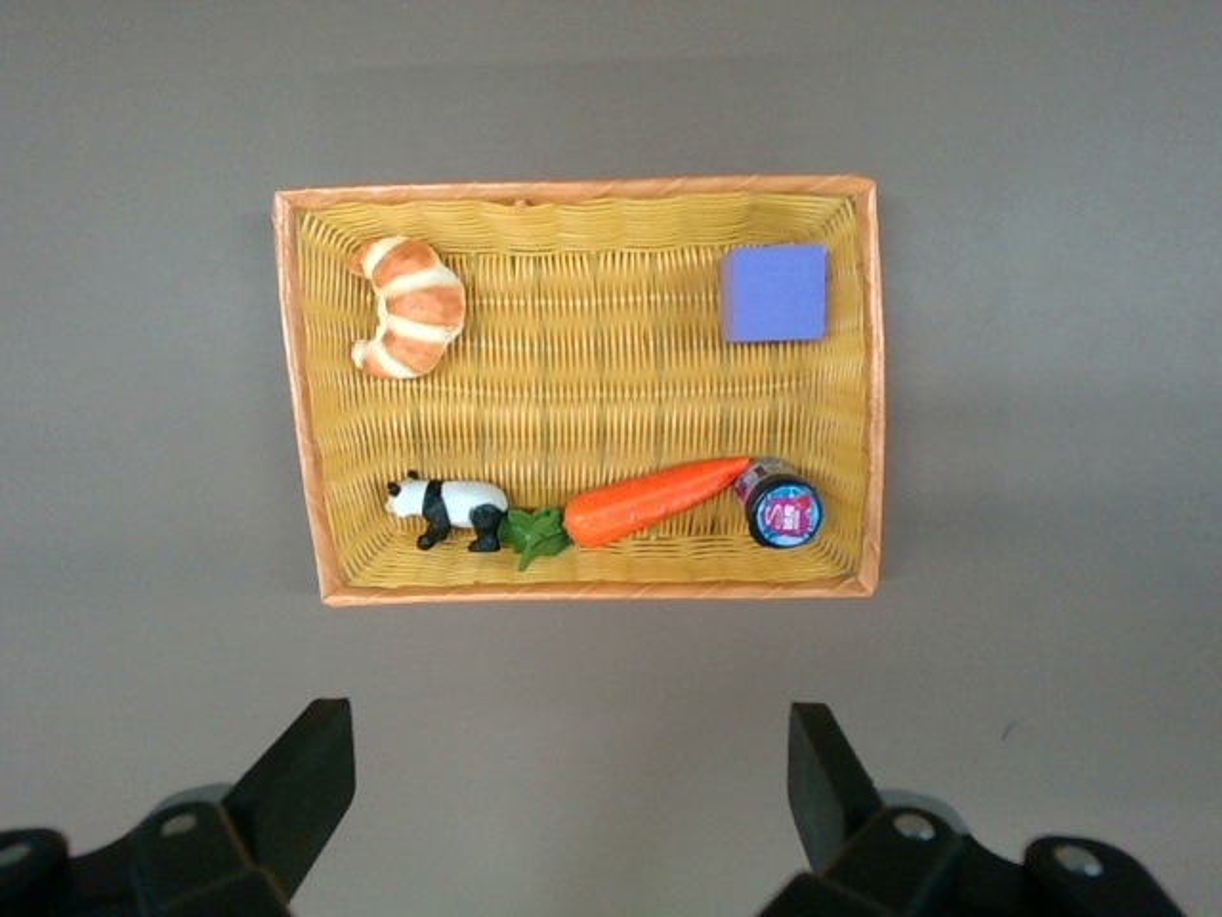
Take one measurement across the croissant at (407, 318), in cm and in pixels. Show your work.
Actual size ≈ 9.5 cm
Edges: (403, 237), (411, 376)
Size in the image = √((411 − 403)² + (376 − 237)²) = 139 px
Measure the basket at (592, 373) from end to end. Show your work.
Actual size ≈ 39.8 cm
Edges: (293, 397), (883, 383)
Size in the image = √((883 − 293)² + (397 − 383)²) = 590 px
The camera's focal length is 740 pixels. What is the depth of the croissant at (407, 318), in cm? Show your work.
Distance = focal length × actual size / size in the image = 740 × 9.5 / 139 = 50.6 cm
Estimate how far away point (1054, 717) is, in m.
0.600
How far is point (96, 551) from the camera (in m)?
0.582
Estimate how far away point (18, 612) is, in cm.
59.0
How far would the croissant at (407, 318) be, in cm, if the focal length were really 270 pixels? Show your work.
Distance = focal length × actual size / size in the image = 270 × 9.5 / 139 = 18.5 cm
